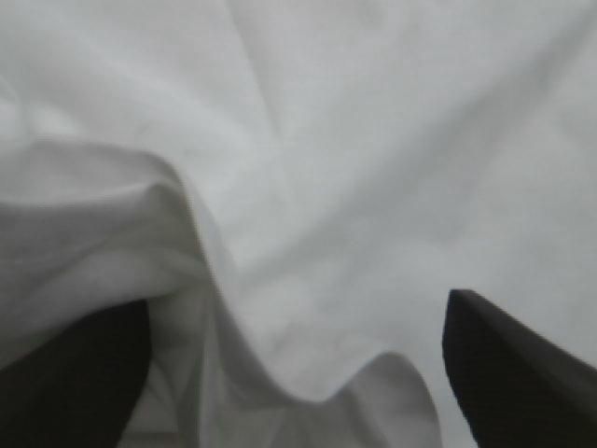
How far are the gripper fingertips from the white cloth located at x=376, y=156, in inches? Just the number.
2.2
